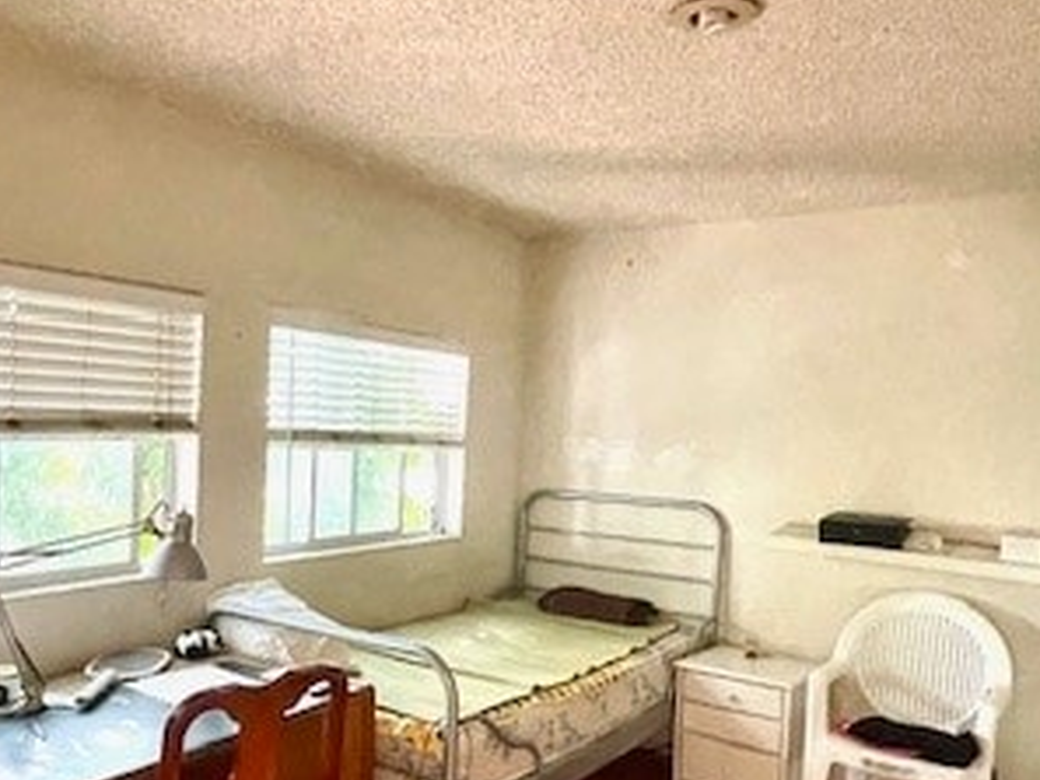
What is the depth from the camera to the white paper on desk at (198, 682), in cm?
230.0
